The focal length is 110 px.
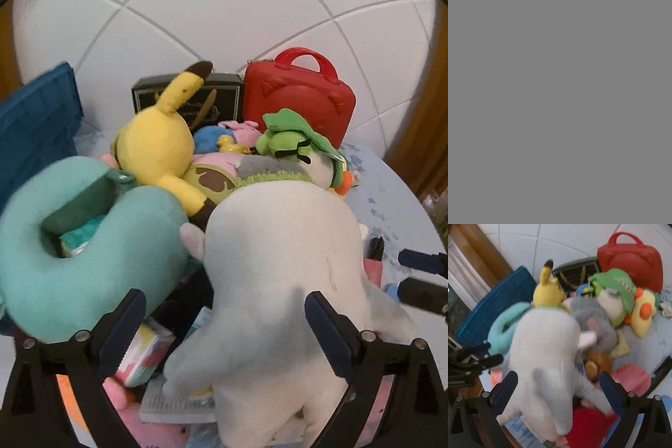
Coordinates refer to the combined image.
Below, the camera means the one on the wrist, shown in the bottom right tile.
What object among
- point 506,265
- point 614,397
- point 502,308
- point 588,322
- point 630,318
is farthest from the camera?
point 506,265

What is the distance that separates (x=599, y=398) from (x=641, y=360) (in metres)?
0.175

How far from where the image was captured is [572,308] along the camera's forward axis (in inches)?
11.71

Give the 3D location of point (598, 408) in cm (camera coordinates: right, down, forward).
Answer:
(7.3, 13.2, 15.2)

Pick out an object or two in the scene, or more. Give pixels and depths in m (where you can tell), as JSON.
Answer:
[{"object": "orange-spotted yellow plush", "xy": [643, 313], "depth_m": 0.214}, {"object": "black remote", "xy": [662, 372]}, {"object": "pink box", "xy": [631, 379], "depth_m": 0.154}]

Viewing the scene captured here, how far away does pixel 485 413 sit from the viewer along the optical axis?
0.043 metres

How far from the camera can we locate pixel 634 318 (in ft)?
0.829

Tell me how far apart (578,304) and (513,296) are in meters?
0.426

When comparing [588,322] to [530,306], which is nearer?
[588,322]

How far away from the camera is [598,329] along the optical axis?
203 millimetres

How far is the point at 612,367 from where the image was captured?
0.261 meters

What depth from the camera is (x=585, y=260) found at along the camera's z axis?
42.7cm

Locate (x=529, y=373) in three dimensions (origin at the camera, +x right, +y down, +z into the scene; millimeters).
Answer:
(-43, 51, 137)

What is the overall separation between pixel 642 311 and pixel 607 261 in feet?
0.895

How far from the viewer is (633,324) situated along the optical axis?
0.873 feet

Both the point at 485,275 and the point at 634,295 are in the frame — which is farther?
the point at 485,275

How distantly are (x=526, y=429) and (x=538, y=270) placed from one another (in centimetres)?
97.2

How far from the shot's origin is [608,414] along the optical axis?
13.5 cm
